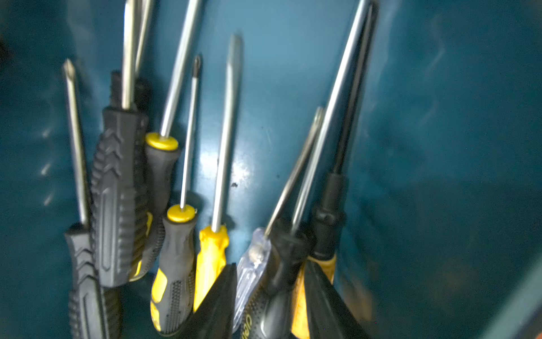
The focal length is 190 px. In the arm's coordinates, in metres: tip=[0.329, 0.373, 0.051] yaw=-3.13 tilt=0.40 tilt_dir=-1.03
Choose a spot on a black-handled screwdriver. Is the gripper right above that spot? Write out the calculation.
Black-handled screwdriver: at (279, 282)
Spot straight below the gripper: (271, 267)
Offset right in the picture: about 0.005 m
Offset up in the picture: about -0.006 m
Picture right, in the arm's axes = (cos(yaw), sin(yaw)) = (cos(-3.13), sin(-3.13)) = (-1.000, -0.012)
Picture up, in the arm's axes = (-sin(yaw), cos(yaw)) = (0.012, -1.000)
Move = offset right * picture right + offset up * picture up = 0.005 * (-1.000, -0.012) + (-0.006) * (0.012, -1.000) = (-0.005, 0.006) m
New position = tip + move = (0.329, 0.373) + (-0.005, 0.006) = (0.324, 0.379) m
Length of the move = sqrt((-0.005)^2 + 0.006^2) = 0.008 m
Lined up (within 0.02 m)? 0.008 < 0.02, so yes
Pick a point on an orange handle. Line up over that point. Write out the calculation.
Orange handle: at (298, 308)
Spot straight below the gripper: (271, 267)
Offset right in the picture: about 0.015 m
Offset up in the picture: about -0.022 m
Picture right, in the arm's axes = (cos(yaw), sin(yaw)) = (cos(-3.13), sin(-3.13)) = (-1.000, -0.012)
Picture up, in the arm's axes = (-sin(yaw), cos(yaw)) = (0.012, -1.000)
Move = offset right * picture right + offset up * picture up = 0.015 * (-1.000, -0.012) + (-0.022) * (0.012, -1.000) = (-0.015, 0.022) m
New position = tip + move = (0.329, 0.373) + (-0.015, 0.022) = (0.314, 0.395) m
Length of the move = sqrt((-0.015)^2 + 0.022^2) = 0.027 m
Lined up before moving (within 0.02 m)? 0.027 >= 0.02, so no
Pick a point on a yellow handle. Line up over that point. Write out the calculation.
Yellow handle: at (211, 258)
Spot straight below the gripper: (271, 267)
Offset right in the picture: about -0.037 m
Offset up in the picture: about -0.003 m
Picture right, in the arm's axes = (cos(yaw), sin(yaw)) = (cos(-3.13), sin(-3.13)) = (-1.000, -0.012)
Picture up, in the arm's axes = (-sin(yaw), cos(yaw)) = (0.012, -1.000)
Move = offset right * picture right + offset up * picture up = -0.037 * (-1.000, -0.012) + (-0.003) * (0.012, -1.000) = (0.037, 0.003) m
New position = tip + move = (0.329, 0.373) + (0.037, 0.003) = (0.366, 0.376) m
Length of the move = sqrt(0.037^2 + 0.003^2) = 0.037 m
Lined up before moving (within 0.02 m)? 0.037 >= 0.02, so no
